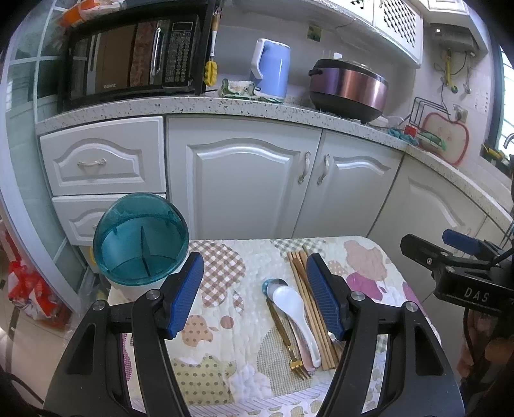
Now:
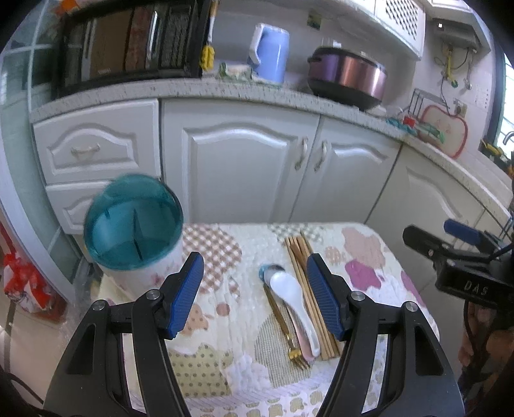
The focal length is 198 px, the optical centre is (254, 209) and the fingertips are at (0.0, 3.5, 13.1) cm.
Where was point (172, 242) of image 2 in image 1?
[178, 259]
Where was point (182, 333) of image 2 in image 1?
[188, 344]
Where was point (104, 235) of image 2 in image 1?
[113, 251]
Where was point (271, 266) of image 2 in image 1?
[274, 281]
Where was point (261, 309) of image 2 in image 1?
[264, 322]
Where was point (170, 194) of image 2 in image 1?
[176, 213]
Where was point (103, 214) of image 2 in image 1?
[112, 230]
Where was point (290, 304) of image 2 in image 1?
[292, 317]
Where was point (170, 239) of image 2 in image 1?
[176, 256]
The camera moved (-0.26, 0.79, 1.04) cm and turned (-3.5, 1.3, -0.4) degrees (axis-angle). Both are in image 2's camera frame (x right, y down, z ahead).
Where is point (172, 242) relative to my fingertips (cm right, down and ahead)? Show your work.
Same point in image 1: (178, 259)
Lens distortion: small
With the camera's turn undone = (178, 259) rotated by (3.5, -1.3, 0.4) degrees = (174, 246)
Parallax in y = 246 - 242 = 4 px, too small to triangulate
Estimated depth: about 18.3 cm
Right of the camera: about -8.2 cm
Down from the camera: about 3.3 cm
Offset = (right, down, depth) - fingertips = (-8.2, 3.3, 18.3) - (0.0, 3.5, 13.1) = (-8.2, -0.2, 5.2) cm
Would the fingertips close on that exact spot? no
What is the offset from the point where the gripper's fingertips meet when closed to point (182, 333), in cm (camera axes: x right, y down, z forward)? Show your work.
Same point in image 1: (188, 344)
Lens distortion: too large to triangulate
Estimated depth: about 20.3 cm
Right of the camera: about -9.0 cm
Down from the camera: about 15.8 cm
Offset = (right, down, depth) - fingertips = (-9.0, 15.8, 20.3) - (0.0, 3.5, 13.1) = (-9.0, 12.3, 7.2) cm
Would the fingertips close on that exact spot? no
